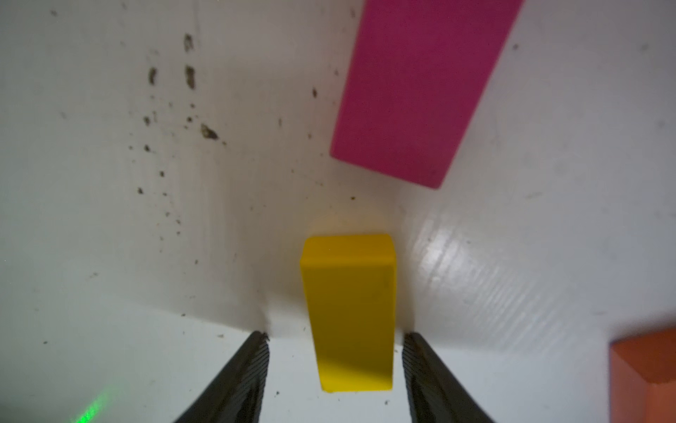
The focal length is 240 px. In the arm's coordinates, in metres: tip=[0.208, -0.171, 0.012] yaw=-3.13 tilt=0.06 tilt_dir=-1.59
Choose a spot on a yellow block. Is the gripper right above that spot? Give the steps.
Yellow block: at (349, 311)
Where the gripper would land: (337, 344)
Error right in the image ~ 0.003 m
Error up in the image ~ 0.027 m
Image right, in the arm's axes = (cos(yaw), sin(yaw)) = (cos(-3.13), sin(-3.13)) = (-1.000, -0.012)
Image up, in the arm's axes = (-sin(yaw), cos(yaw)) = (0.012, -1.000)
Move = error right * image right + error up * image up = 0.003 * (-1.000, -0.012) + 0.027 * (0.012, -1.000) = (-0.003, -0.027) m
Target = tip + move = (0.208, -0.171) + (-0.003, -0.027) = (0.205, -0.198) m
Length of the move = sqrt((-0.003)**2 + (-0.027)**2) = 0.027 m
Lined up (within 0.02 m)? 0.027 >= 0.02, so no
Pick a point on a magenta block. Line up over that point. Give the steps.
Magenta block: at (416, 92)
Where the gripper would land: (337, 344)
Error right in the image ~ 0.017 m
Error up in the image ~ 0.086 m
Image right, in the arm's axes = (cos(yaw), sin(yaw)) = (cos(-3.13), sin(-3.13)) = (-1.000, -0.012)
Image up, in the arm's axes = (-sin(yaw), cos(yaw)) = (0.012, -1.000)
Move = error right * image right + error up * image up = 0.017 * (-1.000, -0.012) + 0.086 * (0.012, -1.000) = (-0.016, -0.086) m
Target = tip + move = (0.208, -0.171) + (-0.016, -0.086) = (0.192, -0.257) m
Length of the move = sqrt((-0.016)**2 + (-0.086)**2) = 0.087 m
Lined up already (within 0.02 m)? 0.087 >= 0.02, so no
